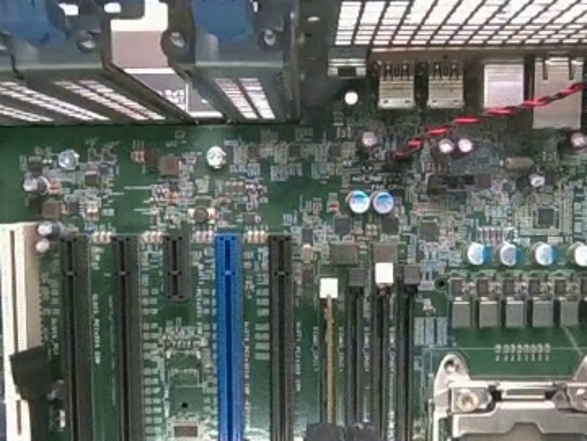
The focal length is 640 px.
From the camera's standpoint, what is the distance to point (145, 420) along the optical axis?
259 millimetres

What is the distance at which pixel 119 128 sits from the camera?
0.255 meters

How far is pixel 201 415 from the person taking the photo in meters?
0.258

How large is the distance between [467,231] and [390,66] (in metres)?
0.072

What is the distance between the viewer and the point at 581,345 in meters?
0.252

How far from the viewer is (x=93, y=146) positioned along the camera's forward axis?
255mm

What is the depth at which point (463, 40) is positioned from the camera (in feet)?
0.678

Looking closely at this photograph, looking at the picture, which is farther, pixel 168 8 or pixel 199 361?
pixel 199 361

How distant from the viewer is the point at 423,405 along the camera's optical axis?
0.254 meters

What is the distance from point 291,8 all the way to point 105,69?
0.044 metres

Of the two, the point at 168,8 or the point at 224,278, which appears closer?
the point at 168,8

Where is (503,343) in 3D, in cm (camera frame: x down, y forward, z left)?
(4.9, 25.3, -8.3)

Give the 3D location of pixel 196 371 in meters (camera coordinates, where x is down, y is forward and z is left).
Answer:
(0.061, 0.257, 0.039)

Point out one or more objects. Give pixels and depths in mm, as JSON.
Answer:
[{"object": "ram", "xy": [331, 358], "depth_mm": 254}]

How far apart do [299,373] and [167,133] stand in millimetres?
109

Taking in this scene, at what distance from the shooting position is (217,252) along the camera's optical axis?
0.808 ft

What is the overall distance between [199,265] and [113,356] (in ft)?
0.169
